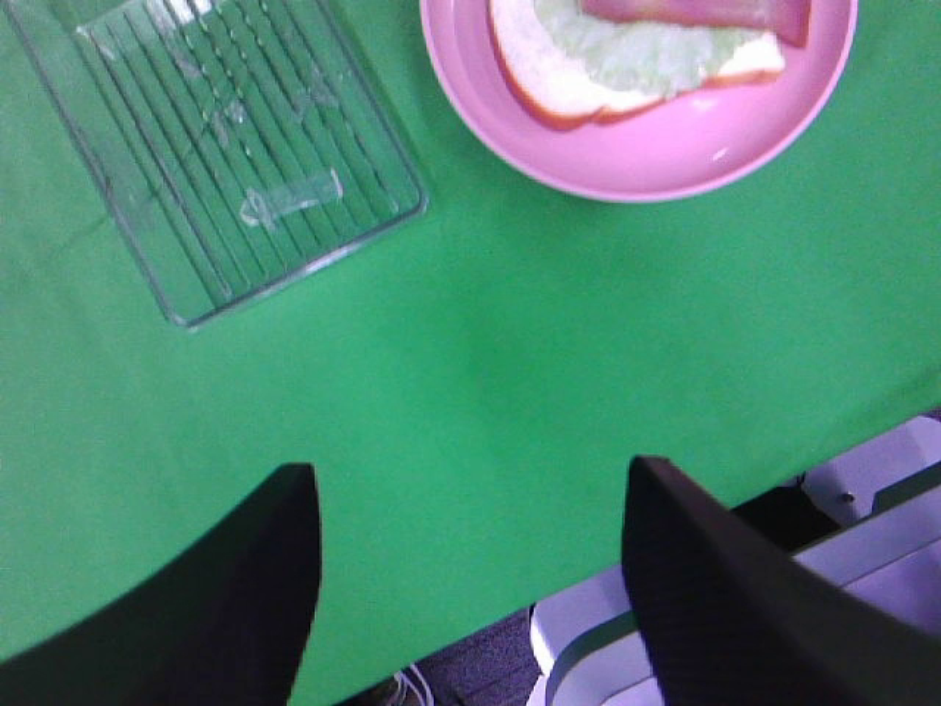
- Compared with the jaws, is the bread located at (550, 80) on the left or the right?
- Going by the photo, right.
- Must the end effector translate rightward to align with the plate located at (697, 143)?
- yes
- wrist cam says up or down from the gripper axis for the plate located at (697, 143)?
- Needs to go up.
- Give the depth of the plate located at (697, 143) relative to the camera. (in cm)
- 37.9 cm, roughly.
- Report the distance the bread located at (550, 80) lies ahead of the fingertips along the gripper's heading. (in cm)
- 27.9 cm from the fingertips.
